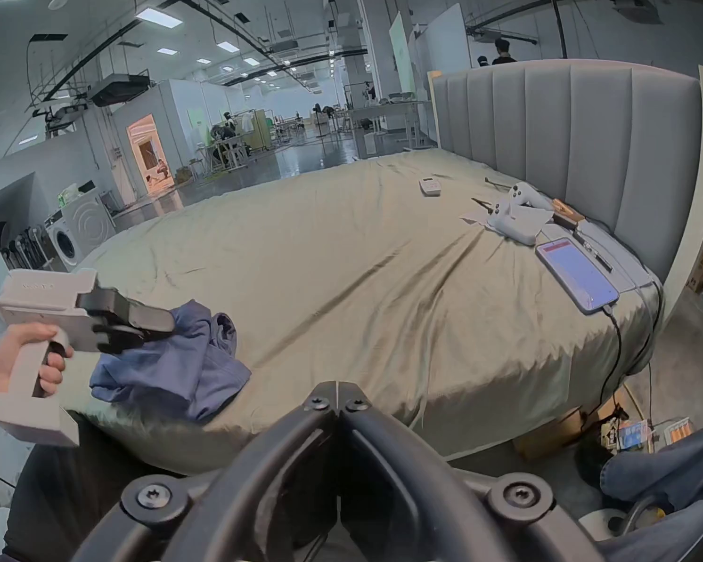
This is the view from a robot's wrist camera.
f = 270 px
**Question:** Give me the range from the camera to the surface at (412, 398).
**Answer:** 25 centimetres.

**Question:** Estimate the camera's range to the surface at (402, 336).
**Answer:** 31 centimetres.

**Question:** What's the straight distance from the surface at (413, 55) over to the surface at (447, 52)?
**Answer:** 98 centimetres.

